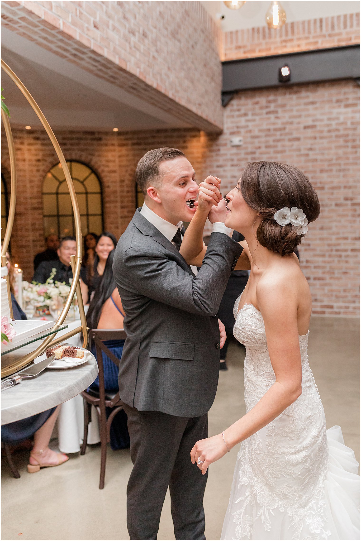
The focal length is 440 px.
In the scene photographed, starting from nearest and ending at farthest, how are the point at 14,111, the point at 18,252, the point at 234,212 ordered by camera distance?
the point at 234,212 < the point at 14,111 < the point at 18,252

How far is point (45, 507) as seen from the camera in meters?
2.52

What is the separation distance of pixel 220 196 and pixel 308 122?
6.76 meters

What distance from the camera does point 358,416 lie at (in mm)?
3652

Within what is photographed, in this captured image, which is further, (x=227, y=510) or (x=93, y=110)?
(x=93, y=110)

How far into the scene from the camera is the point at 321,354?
534 centimetres

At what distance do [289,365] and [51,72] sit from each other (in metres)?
4.97

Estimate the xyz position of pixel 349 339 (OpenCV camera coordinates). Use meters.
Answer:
(2.31, 0.95, 6.00)

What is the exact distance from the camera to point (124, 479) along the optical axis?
9.16 ft

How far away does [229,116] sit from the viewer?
25.9 feet

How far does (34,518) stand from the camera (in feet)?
7.93

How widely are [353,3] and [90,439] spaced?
7706mm

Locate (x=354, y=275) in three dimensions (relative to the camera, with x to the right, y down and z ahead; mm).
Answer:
(2976, 81, 7516)

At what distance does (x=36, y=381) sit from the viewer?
116 cm

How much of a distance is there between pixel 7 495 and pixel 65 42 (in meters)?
3.54

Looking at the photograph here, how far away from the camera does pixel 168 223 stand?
1715 mm

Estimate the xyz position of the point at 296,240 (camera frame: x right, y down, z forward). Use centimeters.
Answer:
(40, -10, 150)

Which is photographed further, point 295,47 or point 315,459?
point 295,47

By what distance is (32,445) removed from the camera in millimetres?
3143

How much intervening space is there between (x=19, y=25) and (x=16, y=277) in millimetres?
2001

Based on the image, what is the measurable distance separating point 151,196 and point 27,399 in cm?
92

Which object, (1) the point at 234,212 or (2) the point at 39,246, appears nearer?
(1) the point at 234,212

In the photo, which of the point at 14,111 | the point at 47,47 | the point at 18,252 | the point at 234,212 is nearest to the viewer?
the point at 234,212
